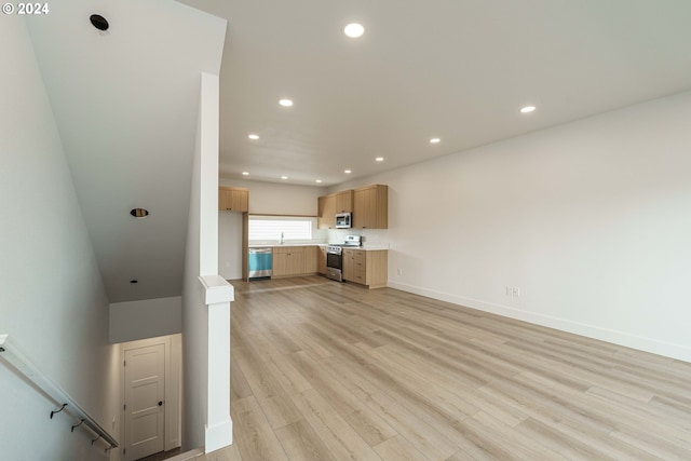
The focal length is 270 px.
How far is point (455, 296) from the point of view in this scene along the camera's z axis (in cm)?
469

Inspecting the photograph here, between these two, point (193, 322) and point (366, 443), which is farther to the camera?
point (193, 322)

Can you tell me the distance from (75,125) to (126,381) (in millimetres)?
4990

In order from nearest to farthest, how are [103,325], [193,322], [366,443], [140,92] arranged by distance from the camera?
[366,443] → [140,92] → [193,322] → [103,325]

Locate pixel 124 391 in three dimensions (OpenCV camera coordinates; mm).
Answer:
(-4048, 2949, 4898)

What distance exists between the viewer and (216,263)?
6.40 ft

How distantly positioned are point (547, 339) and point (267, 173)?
5.93m

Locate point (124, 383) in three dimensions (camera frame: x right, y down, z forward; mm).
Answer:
(-4067, 2824, 4922)

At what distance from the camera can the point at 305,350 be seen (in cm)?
289

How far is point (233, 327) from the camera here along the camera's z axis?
3.58 meters

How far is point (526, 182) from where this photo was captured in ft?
12.5

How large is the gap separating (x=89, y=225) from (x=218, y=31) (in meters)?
2.62

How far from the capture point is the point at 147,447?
4875 millimetres

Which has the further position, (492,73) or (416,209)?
(416,209)

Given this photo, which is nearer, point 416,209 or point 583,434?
point 583,434

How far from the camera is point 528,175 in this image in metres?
3.79

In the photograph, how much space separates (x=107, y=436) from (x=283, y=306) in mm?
2451

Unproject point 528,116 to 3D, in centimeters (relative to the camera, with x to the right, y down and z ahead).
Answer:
(220, -138, 321)

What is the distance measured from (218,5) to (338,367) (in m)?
2.91

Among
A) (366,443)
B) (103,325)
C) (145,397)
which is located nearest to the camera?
(366,443)

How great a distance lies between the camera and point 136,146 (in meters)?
2.40

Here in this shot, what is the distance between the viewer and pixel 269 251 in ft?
22.8

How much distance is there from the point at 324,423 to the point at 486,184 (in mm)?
4022
